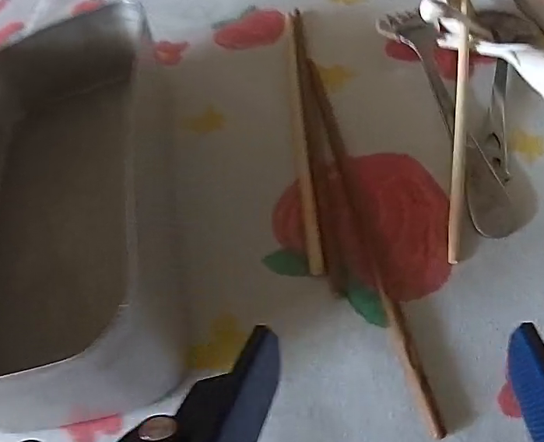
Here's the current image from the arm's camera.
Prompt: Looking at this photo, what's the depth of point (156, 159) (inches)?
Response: 8.0 in

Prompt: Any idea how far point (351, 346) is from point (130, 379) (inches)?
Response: 3.1 in

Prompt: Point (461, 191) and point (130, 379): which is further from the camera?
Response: point (461, 191)

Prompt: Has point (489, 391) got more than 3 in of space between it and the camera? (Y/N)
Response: Y

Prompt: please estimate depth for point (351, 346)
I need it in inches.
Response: 6.7 in

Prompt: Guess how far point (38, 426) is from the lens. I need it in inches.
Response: 6.5 in

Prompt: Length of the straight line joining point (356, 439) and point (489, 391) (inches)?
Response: 2.0 in

